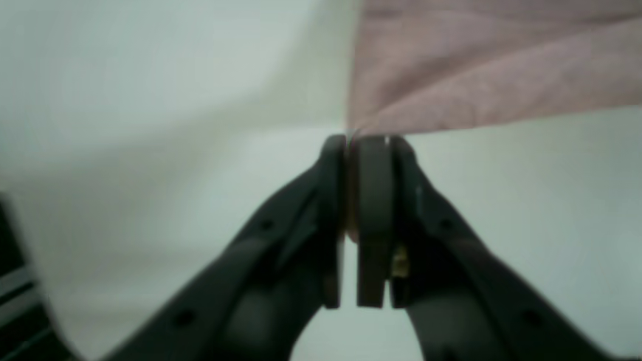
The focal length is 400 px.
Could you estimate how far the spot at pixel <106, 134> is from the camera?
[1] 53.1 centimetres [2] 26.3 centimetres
2
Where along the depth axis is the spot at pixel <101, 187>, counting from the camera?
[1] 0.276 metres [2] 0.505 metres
1
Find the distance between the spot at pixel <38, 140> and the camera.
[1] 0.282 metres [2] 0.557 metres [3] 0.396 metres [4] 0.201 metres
1
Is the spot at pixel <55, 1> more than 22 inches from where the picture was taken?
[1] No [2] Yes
1
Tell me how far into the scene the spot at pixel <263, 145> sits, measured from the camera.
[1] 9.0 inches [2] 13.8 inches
1
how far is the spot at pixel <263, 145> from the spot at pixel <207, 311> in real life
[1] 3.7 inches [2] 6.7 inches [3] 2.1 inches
2
